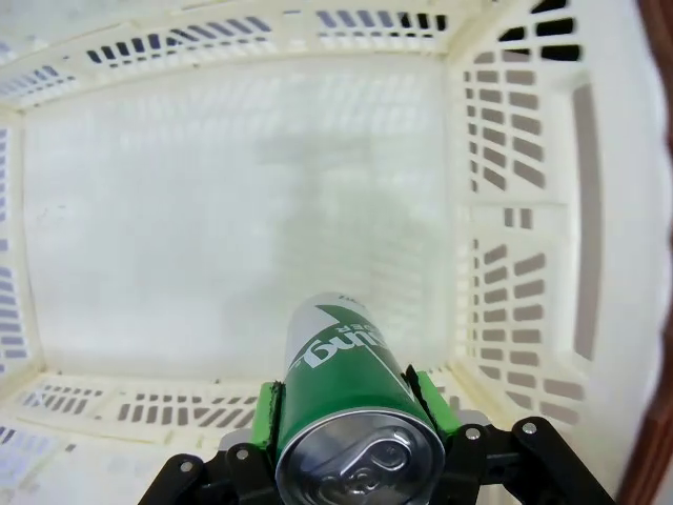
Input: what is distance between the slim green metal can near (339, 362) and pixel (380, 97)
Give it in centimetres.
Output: About 19.8 cm apart.
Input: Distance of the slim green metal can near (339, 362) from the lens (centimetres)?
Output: Maybe 11.9 cm.
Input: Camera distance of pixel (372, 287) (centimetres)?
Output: The camera is 26.8 cm from pixel (372, 287).
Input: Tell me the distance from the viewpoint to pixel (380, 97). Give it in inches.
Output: The camera is 9.8 in from pixel (380, 97).
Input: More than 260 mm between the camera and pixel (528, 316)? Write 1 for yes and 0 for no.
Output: 0
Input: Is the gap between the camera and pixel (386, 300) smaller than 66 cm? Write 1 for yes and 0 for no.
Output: 1
